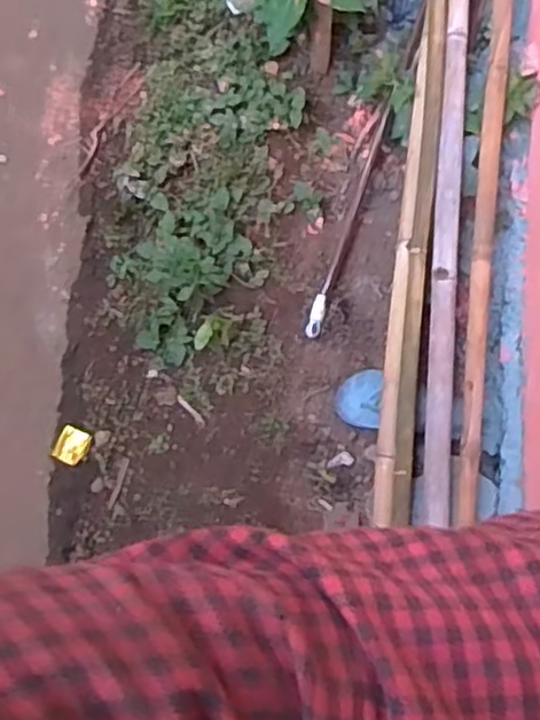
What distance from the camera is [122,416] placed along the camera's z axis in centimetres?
143.3

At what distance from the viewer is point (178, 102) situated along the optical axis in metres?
1.54

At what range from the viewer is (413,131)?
56.40 inches

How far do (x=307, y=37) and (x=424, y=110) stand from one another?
0.30 m

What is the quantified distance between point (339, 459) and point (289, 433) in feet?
0.34

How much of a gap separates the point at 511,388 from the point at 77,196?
942mm

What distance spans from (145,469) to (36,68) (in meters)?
0.89

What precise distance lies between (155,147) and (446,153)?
23.12 inches

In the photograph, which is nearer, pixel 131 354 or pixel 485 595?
pixel 485 595

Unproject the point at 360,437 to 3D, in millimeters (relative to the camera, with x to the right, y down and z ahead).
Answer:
(169, 143, 1393)

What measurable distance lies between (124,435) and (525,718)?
1287 millimetres

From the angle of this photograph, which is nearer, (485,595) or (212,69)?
(485,595)

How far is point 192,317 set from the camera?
1.44 metres

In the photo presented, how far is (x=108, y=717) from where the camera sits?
14.7 centimetres

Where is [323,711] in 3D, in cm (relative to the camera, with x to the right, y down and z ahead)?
(1.2, 7.5, 16.5)

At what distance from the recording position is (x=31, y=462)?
142.9 centimetres

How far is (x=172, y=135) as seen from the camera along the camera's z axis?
1.52m

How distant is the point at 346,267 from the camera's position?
150.3 centimetres

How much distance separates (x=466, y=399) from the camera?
4.205 ft

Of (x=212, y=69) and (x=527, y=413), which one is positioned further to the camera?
(x=212, y=69)

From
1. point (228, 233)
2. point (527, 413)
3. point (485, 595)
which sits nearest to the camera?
point (485, 595)

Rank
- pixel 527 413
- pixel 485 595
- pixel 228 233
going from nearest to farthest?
pixel 485 595
pixel 527 413
pixel 228 233

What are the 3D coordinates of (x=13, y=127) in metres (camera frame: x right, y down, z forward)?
(-0.537, -0.486, 1.557)
